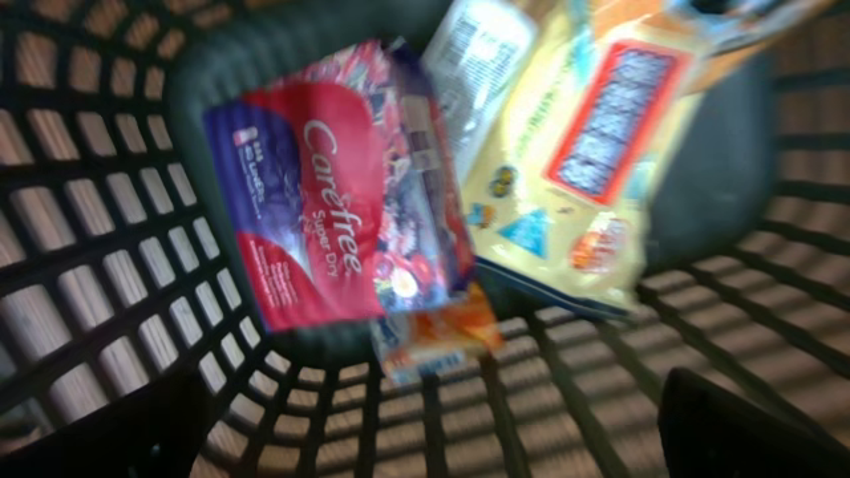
Input: Is the gripper going to be short of the basket near x=128, y=307 even after moving 20cm in the direction it points?
A) Yes B) No
Output: B) No
Input: The basket near x=128, y=307, left of the hand or right of it?
A) left B) right
Output: A) left
